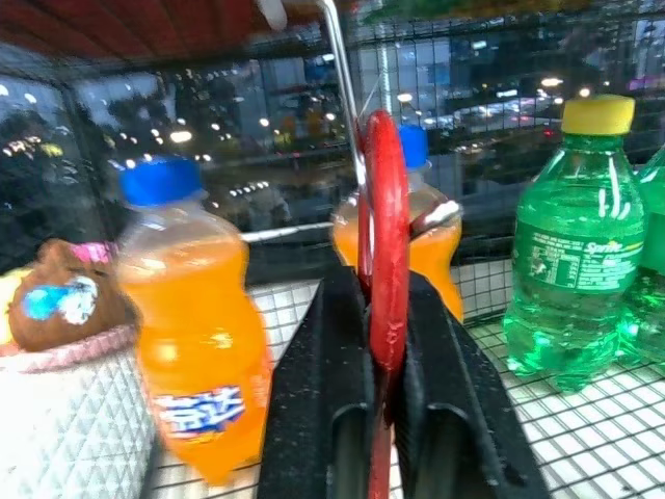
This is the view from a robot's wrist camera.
- Of pixel column 200, row 471 and pixel column 578, row 385, is the latter farther from the camera?
- yes
- how far away is pixel column 196, row 318 from the camera in this shot
Reply in plain English.
- Somewhere near 7.4 in.
- Find the real distance, not the image one, between pixel column 584, row 272 and pixel column 605, row 187. Reply in plain English.
- About 1.8 in, straight-line.
- Which of the two, pixel column 381, row 229 or pixel column 584, row 272, is further from the camera? Reply in plain English.
- Pixel column 584, row 272 is deeper.
- dist pixel column 200, row 471 to pixel column 381, row 229? Reply in plain English.
- Looks like 8.1 in.
- Tell me how far into the scene pixel column 612, row 178 sits, measured from the camera. Reply in plain English.
- Pixel column 612, row 178 sits about 8.4 in away.
